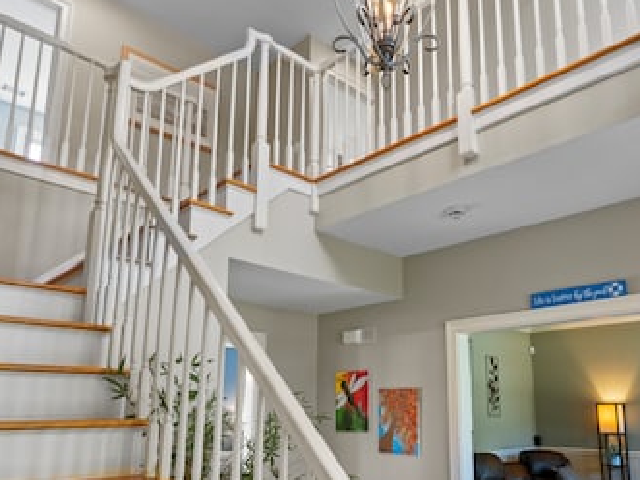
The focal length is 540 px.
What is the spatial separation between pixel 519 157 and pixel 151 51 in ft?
14.2

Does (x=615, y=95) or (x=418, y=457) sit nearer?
(x=615, y=95)

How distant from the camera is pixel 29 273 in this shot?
13.3 feet

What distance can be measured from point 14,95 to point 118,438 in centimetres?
279

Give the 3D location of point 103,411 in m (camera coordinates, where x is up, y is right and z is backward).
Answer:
(-0.71, -0.88, -2.23)

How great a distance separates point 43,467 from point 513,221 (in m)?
2.95

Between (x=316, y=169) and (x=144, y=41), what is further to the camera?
(x=144, y=41)

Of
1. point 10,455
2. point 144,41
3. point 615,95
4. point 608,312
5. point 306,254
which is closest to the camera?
point 10,455

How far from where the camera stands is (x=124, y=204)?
2.71 meters

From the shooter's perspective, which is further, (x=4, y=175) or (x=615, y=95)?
(x=4, y=175)

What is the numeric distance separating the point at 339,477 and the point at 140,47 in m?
5.44

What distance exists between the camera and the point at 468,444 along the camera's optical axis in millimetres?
3657

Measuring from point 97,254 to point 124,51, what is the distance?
334cm

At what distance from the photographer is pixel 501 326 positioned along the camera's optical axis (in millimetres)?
3610

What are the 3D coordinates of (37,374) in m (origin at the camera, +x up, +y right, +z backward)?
(-0.53, -1.07, -2.13)

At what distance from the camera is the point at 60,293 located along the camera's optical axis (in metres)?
2.73

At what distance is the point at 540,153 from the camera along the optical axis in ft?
8.65

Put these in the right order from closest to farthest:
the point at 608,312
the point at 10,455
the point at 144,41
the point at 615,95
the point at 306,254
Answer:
the point at 10,455
the point at 615,95
the point at 608,312
the point at 306,254
the point at 144,41

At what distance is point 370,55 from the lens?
2.41 m

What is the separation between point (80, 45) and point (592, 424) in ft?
24.7

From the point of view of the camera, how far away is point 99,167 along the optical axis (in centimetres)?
318

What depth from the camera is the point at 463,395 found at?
3745 millimetres

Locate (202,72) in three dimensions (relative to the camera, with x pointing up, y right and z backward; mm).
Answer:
(958, -670, -3370)
